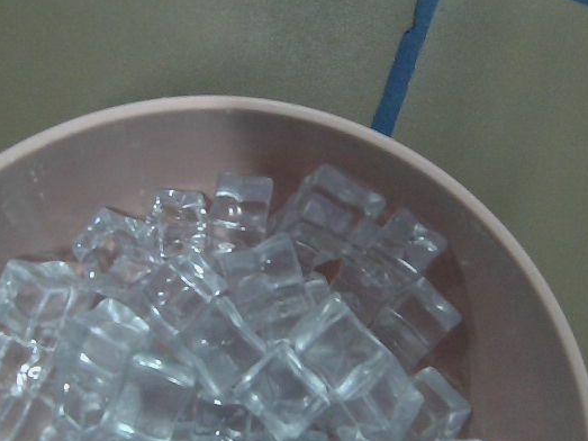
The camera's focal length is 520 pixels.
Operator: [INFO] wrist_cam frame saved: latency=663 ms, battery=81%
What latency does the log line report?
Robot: The log line reports a latency of 663 ms.
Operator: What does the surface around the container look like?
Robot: It is a plain greyish-tan surface with blue strips on it near the top right.
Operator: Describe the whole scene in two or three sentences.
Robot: A pale pinkish round bowl holds a pile of clear, shiny cubes that look like ice. The bowl rests on a dull greyish-tan surface. Strips of blue run across the surface near the top right.
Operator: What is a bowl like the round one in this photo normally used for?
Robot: It is normally used for holding or serving food or other small items.
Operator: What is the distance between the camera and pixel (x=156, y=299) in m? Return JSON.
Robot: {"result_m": 0.175}
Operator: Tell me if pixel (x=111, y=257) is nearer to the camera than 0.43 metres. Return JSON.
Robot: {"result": true}
